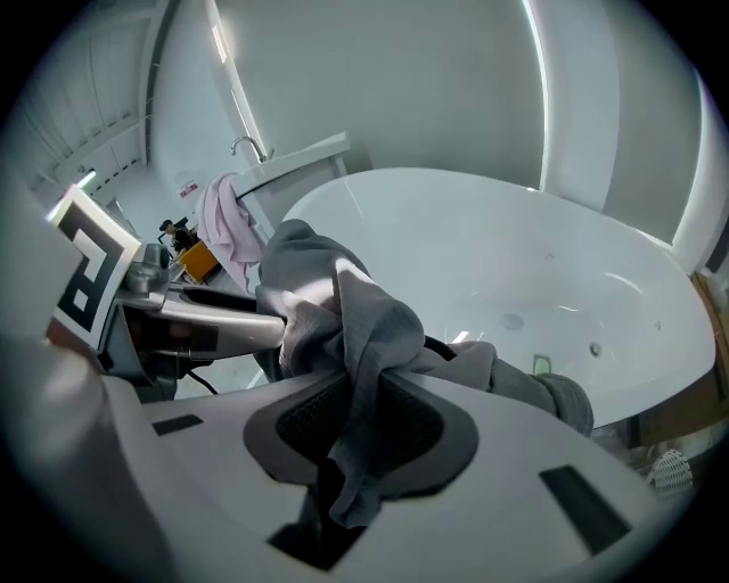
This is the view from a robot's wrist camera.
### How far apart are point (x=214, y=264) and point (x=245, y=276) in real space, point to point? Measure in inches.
I get 85.3 inches.

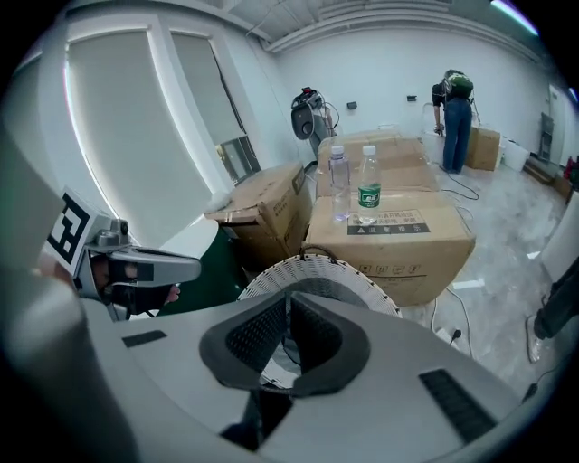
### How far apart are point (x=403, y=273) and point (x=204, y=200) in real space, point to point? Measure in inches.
I get 56.3 inches.

